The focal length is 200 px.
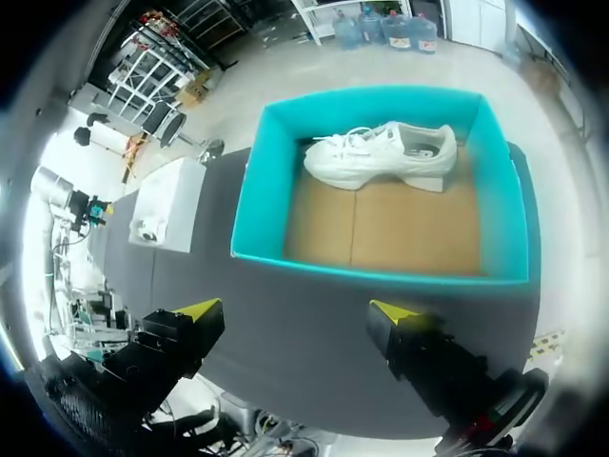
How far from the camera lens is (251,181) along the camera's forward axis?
30.9cm

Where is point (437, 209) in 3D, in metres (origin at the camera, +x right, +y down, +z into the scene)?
(0.252, -0.038, 0.300)

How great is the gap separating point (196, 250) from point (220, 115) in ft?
7.324

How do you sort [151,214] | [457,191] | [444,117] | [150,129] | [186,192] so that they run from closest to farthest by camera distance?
[444,117] → [457,191] → [186,192] → [151,214] → [150,129]

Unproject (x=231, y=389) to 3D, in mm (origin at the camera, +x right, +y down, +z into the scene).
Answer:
(-184, 439, 405)

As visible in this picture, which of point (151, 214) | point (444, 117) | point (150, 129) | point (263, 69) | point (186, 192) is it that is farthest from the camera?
point (263, 69)

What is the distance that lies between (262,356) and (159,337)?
0.408 meters

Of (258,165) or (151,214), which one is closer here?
(258,165)

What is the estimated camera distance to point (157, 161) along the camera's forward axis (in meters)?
2.621

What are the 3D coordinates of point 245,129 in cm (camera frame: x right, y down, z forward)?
(-51.6, -100.9, 176.4)

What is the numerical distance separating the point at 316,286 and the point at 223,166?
45.1cm

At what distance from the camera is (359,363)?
0.306m

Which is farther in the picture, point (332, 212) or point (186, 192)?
point (186, 192)

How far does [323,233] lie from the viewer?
1.261ft

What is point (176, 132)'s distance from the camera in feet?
4.396

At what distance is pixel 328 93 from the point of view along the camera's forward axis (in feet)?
0.902

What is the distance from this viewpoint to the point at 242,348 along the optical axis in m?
0.415

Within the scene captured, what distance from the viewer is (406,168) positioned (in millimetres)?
275

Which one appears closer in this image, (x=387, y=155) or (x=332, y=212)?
(x=387, y=155)

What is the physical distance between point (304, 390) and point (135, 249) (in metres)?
0.993

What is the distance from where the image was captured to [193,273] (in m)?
0.533

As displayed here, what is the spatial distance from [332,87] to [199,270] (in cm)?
177.0

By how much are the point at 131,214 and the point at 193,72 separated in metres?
2.755
